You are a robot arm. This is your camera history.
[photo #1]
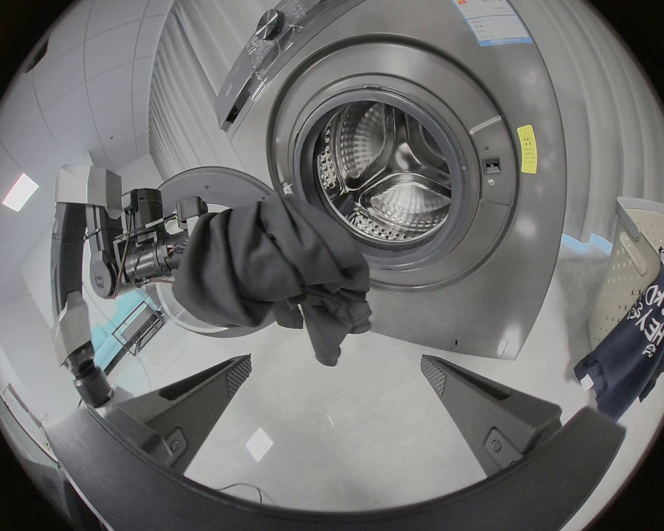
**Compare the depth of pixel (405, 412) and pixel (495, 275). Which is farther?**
pixel (405, 412)

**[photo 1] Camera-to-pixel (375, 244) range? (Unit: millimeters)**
420 millimetres

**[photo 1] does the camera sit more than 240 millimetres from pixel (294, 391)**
yes

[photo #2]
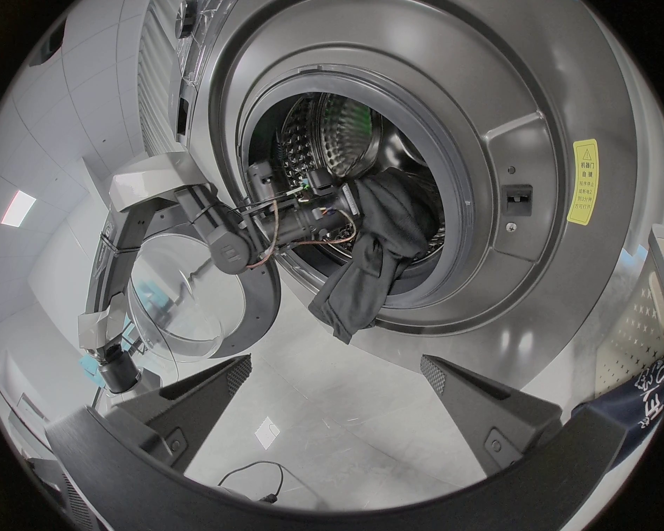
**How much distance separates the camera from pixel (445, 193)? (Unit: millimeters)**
115 millimetres

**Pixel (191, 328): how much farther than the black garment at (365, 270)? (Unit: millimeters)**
109 millimetres

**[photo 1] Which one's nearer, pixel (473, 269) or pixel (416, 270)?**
pixel (473, 269)

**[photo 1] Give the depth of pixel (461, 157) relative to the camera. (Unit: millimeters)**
172 millimetres

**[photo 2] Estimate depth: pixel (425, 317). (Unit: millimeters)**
237 millimetres

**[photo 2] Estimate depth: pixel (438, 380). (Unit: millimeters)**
75 millimetres

